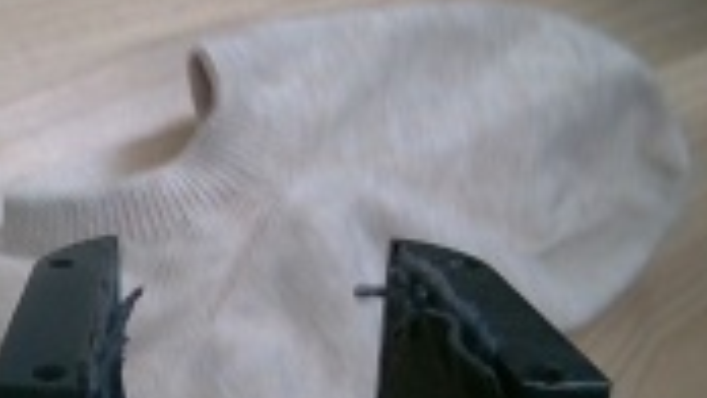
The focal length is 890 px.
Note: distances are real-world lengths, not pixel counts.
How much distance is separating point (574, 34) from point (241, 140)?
99 millimetres

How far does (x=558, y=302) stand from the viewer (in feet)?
0.720

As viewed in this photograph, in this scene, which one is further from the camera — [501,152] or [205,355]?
[501,152]

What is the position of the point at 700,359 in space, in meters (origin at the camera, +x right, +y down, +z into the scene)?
(0.089, 0.043, 0.252)

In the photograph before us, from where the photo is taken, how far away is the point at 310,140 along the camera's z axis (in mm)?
184

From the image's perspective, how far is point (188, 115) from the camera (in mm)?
194

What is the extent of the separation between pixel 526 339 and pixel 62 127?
12.1 cm

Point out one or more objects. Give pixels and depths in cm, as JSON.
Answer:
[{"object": "socks", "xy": [363, 160], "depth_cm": 19.3}]

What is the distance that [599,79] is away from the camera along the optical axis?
232 millimetres

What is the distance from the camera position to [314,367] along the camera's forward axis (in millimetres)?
168

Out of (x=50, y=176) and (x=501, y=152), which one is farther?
(x=501, y=152)

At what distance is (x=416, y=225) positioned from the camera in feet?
0.632

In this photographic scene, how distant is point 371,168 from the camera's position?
19.3cm

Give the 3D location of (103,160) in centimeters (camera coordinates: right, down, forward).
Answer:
(-5.1, -0.8, 17.9)

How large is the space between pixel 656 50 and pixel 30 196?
0.204m

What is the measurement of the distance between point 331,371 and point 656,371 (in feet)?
0.353

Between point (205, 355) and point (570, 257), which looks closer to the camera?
point (205, 355)

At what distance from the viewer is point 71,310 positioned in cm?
8.3
